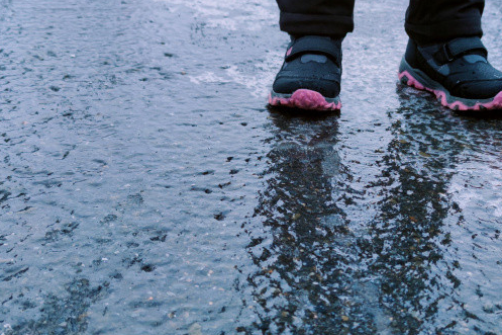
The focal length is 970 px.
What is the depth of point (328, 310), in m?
0.92
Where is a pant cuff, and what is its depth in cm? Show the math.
Location: (444, 29)
Endpoints: (406, 33), (480, 25)
Span in pixels = sqrt((480 - 406)^2 + (33 - 25)^2) = 74 px
Real span ≈ 10.7 cm
Distance from the camera = focal length * real span / span in pixels = 970 * 10.7 / 74 = 140.3 cm
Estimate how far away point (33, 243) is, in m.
0.98
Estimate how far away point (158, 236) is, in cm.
100.2
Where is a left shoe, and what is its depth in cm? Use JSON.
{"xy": [460, 75], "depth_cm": 135.1}
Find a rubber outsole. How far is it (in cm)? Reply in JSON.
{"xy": [459, 101], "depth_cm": 134.7}
